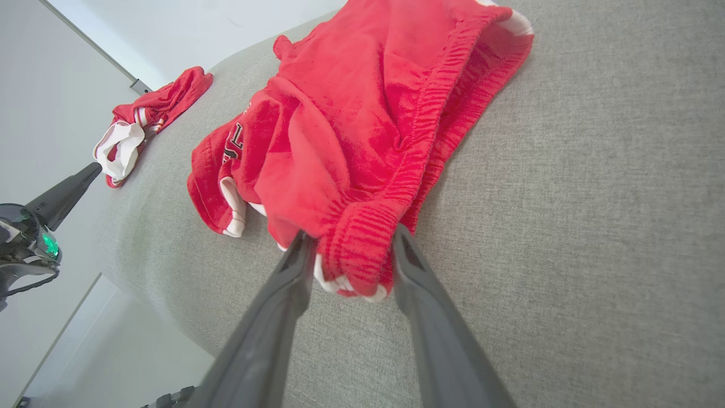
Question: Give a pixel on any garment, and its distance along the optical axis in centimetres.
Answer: (362, 113), 17.1 cm

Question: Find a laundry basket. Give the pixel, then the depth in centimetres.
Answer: I don't see a laundry basket.

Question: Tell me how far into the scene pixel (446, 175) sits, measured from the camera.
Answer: about 16.2 cm

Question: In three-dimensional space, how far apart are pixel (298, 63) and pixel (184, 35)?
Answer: about 86.0 cm

